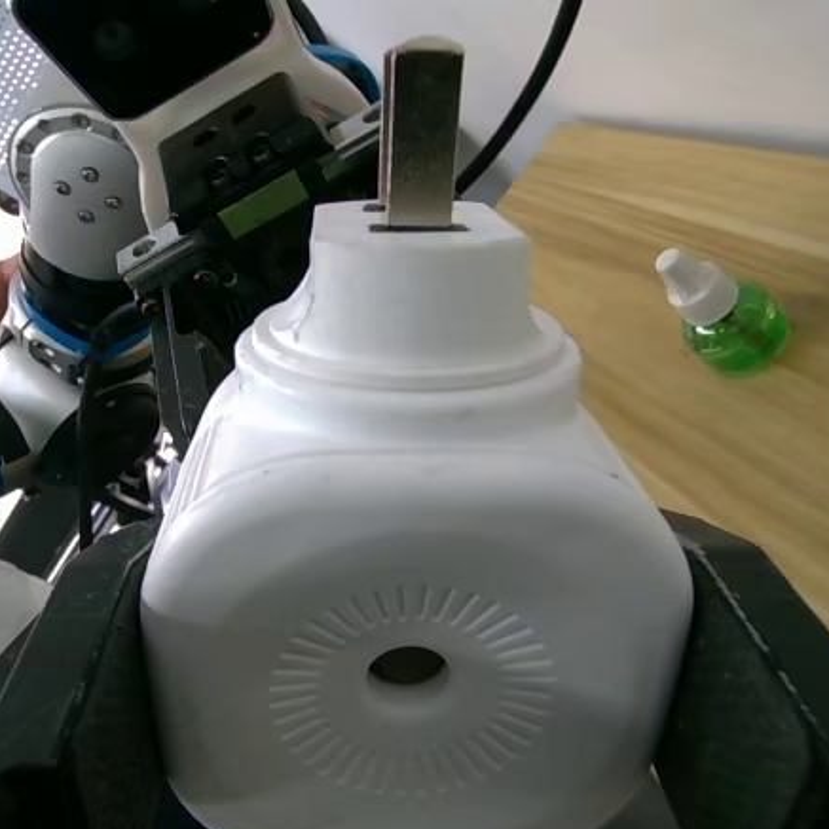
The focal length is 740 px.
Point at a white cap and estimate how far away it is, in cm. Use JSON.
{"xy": [702, 293], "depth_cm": 36.9}
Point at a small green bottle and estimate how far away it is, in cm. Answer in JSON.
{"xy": [736, 327], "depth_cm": 38.1}
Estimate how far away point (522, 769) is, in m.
0.08
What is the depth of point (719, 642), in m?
0.07
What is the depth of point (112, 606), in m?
0.07
